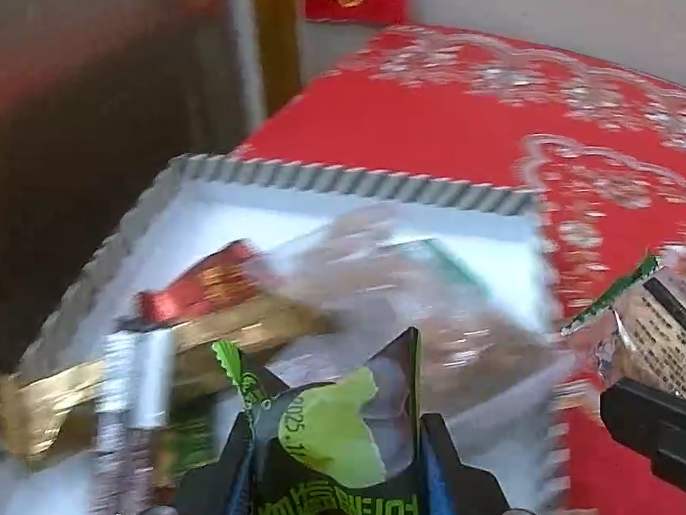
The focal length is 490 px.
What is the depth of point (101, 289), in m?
0.237
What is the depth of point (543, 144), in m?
0.371
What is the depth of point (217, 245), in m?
0.286
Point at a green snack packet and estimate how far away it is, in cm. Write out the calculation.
Pixel: (340, 490)
Endpoints: (253, 465), (416, 452)
Size in the image = sqrt((416 - 253)^2 + (465 - 452)^2) = 164 px
True size ≈ 3.4 cm
Depth = focal length * true size / size in the image = 490 * 3.4 / 164 = 10.2 cm
